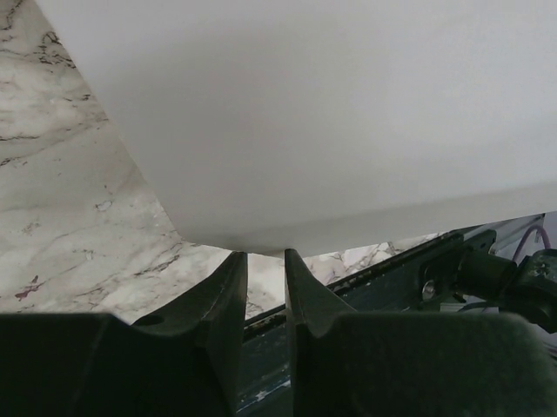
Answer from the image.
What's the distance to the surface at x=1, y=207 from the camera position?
Roughly 16.9 centimeters.
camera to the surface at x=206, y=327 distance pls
Maybe 7.0 centimeters.
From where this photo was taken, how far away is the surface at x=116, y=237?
The surface at x=116, y=237 sits about 20.5 centimeters away.
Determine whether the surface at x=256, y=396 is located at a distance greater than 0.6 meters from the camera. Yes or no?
No
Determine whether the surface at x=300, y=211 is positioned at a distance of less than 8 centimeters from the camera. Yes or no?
No
